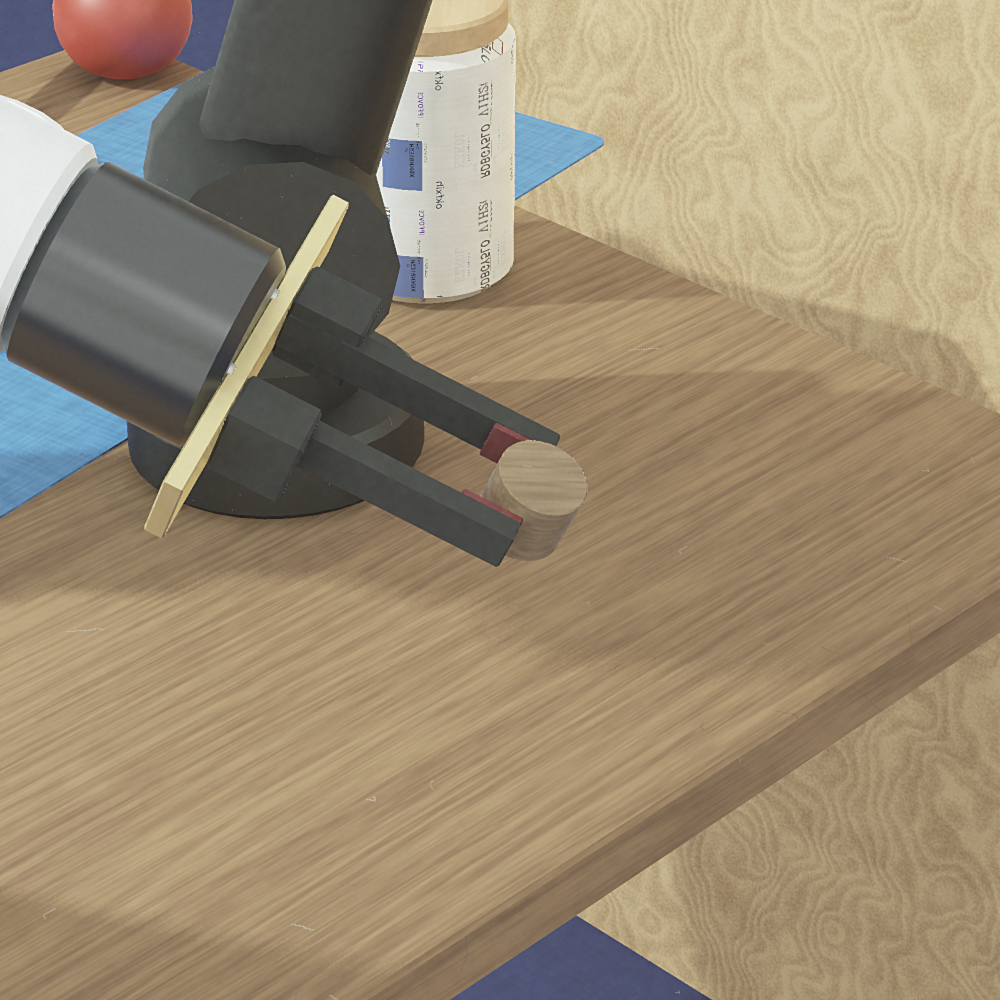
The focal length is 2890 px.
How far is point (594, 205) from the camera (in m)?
1.912
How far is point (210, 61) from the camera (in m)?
3.657
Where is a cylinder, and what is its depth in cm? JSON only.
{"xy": [537, 495], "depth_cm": 81.2}
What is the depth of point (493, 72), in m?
1.374
